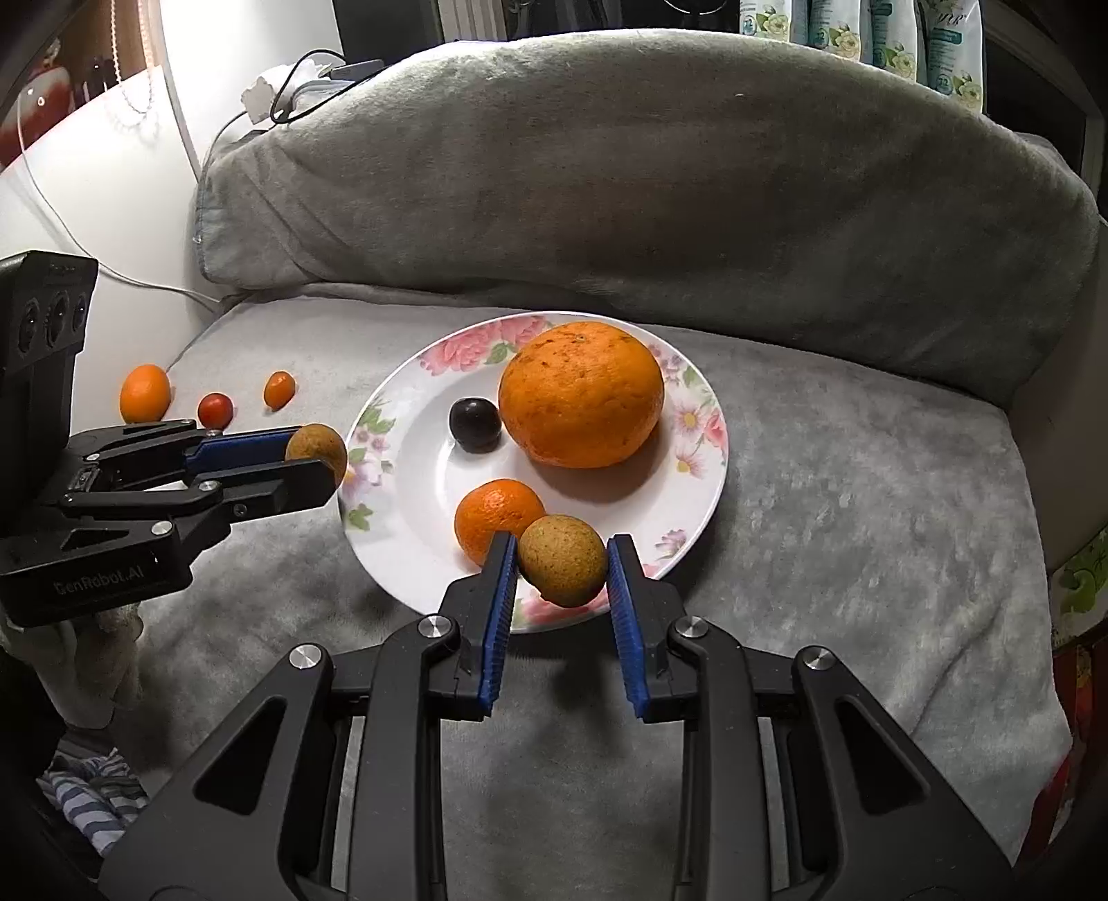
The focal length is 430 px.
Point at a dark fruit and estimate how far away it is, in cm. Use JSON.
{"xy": [475, 421], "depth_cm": 20.9}
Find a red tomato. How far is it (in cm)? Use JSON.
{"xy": [217, 411], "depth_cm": 26.3}
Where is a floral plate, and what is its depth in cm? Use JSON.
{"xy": [406, 483], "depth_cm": 19.8}
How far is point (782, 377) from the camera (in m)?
0.23
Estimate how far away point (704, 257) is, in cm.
23.1
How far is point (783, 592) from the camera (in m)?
0.15
